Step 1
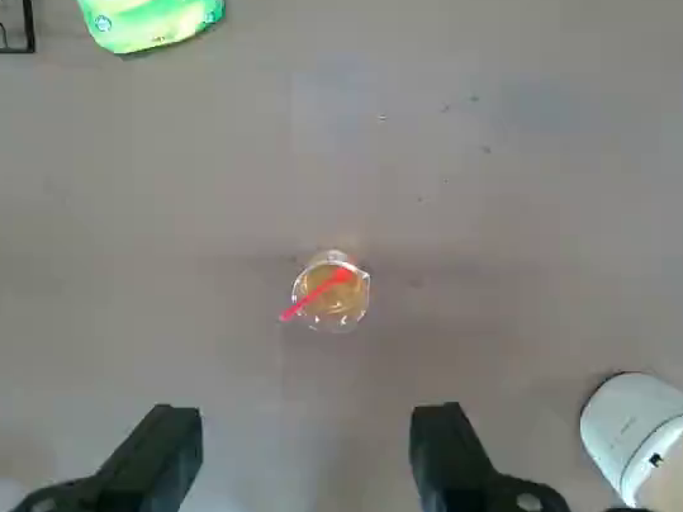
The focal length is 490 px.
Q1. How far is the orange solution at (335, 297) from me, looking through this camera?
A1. Estimated at 57.0cm.

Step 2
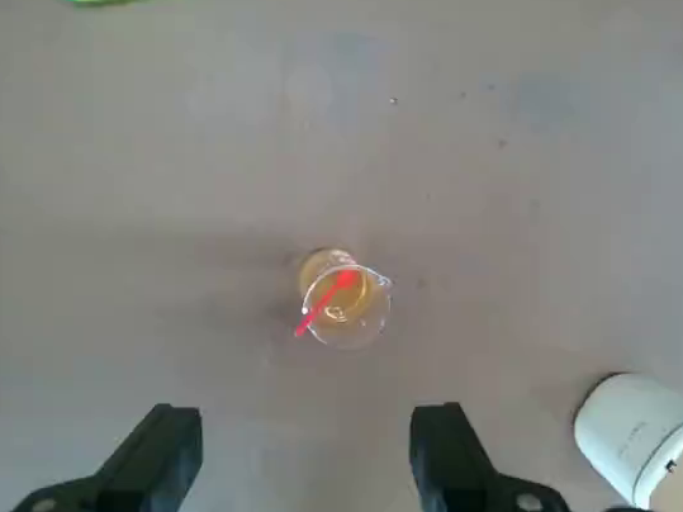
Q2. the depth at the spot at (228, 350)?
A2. The camera is 52.6cm from the spot at (228, 350).

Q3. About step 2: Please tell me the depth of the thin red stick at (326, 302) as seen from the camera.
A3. About 50.8cm.

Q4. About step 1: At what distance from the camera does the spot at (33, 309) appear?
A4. Depth: 61.4cm.

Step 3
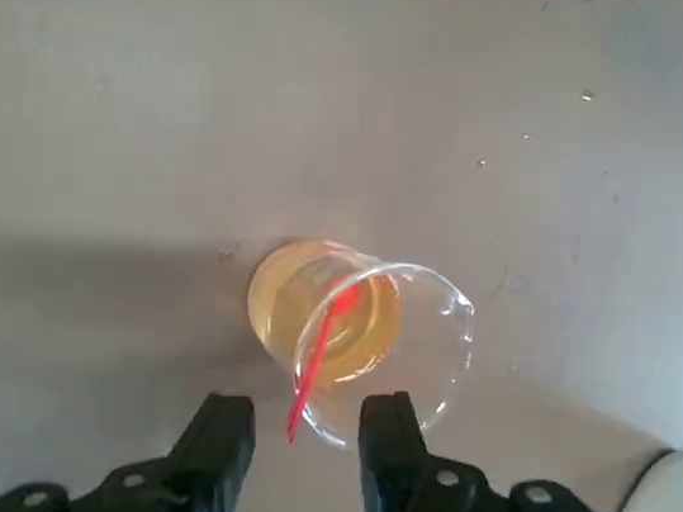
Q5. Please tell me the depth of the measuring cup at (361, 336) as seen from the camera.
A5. 26.3cm from the camera.

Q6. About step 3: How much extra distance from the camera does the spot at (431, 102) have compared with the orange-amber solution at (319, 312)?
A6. 10.4cm, approximately.

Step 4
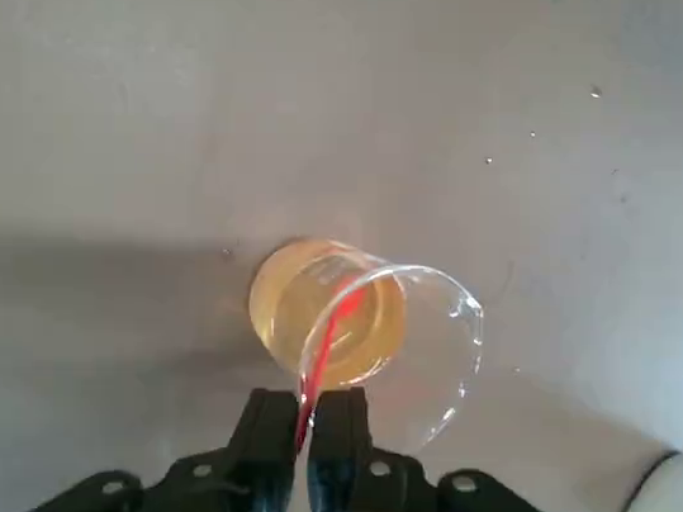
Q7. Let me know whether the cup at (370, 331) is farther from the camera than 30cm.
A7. no

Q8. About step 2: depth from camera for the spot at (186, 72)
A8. 46.1cm.

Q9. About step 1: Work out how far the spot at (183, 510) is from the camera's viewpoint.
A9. The spot at (183, 510) sits about 66.5cm away.

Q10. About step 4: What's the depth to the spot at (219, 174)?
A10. 23.7cm, roughly.

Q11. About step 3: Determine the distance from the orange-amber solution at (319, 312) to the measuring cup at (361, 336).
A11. My estimate is 9.2cm.

